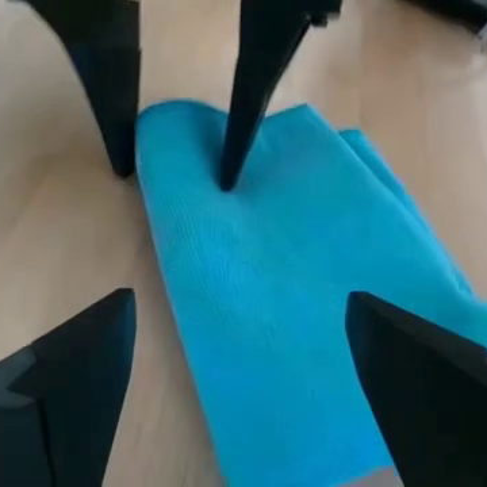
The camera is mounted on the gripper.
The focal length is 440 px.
What is the lateral distance, with direction, from the gripper tips to the teal-blue microfiber towel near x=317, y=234?
Options: 4 centimetres to the left | 4 centimetres to the right
=> 4 centimetres to the right
Tell me whether the jaws would still fall short of the teal-blue microfiber towel once pushed 10 centimetres along their axis.
Options: Yes | No
=> No
